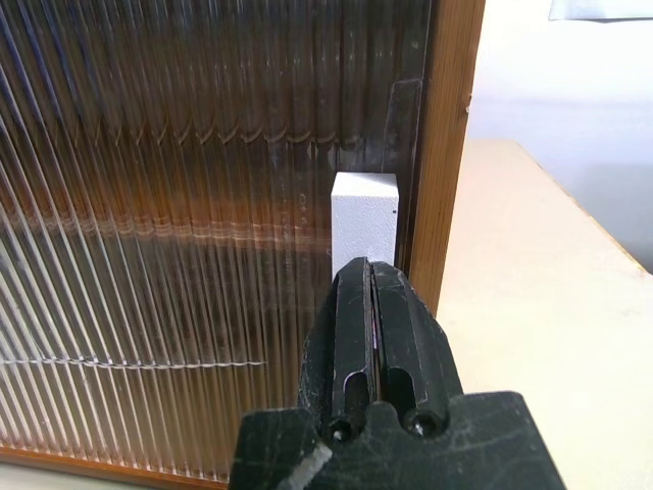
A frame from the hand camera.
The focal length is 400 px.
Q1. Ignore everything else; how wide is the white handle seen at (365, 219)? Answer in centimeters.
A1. About 1.8 cm.

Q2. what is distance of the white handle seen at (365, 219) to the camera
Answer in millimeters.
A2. About 109 mm.

